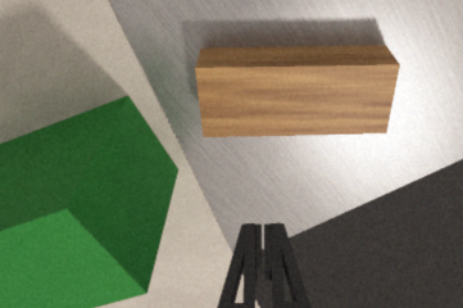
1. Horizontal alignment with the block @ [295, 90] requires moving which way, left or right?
Right
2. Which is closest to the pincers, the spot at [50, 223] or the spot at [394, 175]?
The spot at [50, 223]
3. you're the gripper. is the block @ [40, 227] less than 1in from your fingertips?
Nope
